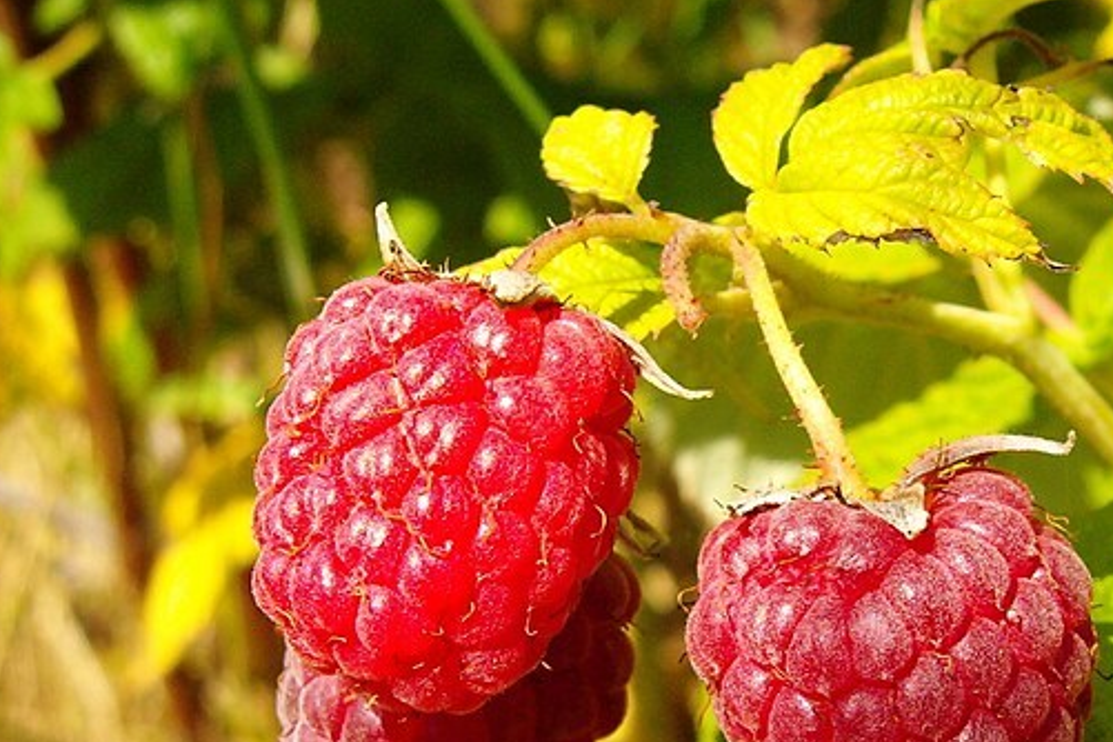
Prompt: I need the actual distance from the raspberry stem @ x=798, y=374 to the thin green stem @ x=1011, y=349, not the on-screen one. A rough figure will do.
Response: 4 cm

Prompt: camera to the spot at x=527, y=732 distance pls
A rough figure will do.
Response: 14 cm

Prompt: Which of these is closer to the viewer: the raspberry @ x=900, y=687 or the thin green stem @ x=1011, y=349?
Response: the raspberry

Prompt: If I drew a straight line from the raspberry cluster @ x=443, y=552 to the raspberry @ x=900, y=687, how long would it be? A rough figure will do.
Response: 2 cm

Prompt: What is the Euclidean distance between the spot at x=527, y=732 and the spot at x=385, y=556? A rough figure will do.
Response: 2 cm

